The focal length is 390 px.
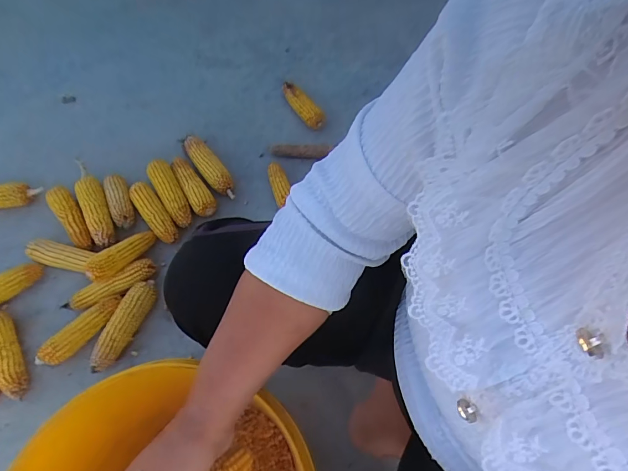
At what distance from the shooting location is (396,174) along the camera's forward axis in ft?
0.87

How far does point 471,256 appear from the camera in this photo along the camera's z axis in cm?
22.5

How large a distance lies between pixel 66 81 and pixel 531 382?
47.74 inches

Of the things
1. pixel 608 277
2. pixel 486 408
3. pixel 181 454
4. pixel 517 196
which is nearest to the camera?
pixel 608 277

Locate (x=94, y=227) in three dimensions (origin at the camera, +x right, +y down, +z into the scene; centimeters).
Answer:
(-45.2, -1.7, 80.0)

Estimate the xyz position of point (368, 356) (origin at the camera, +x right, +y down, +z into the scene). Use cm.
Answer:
(6.5, 14.4, 46.5)

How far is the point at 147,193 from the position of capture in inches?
32.64

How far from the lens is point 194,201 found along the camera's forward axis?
82.0 cm

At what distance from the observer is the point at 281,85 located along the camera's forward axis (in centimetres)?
92.6

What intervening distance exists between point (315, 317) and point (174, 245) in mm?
549

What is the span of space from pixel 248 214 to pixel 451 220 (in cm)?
66.0

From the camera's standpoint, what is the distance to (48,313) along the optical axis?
751 mm

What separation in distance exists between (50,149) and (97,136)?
5.04 inches

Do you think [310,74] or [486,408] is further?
[310,74]

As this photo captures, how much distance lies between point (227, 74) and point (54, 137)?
0.47m

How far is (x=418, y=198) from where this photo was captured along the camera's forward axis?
23.6cm

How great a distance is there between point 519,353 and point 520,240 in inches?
2.57

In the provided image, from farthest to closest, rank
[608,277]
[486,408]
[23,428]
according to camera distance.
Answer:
[23,428] → [486,408] → [608,277]

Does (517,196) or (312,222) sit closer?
(517,196)

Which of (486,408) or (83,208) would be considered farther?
(83,208)

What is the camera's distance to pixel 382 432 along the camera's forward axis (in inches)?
23.37

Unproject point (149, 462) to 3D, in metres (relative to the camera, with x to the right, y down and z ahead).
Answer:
(-0.130, 0.179, 0.307)

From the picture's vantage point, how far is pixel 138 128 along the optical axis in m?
0.95
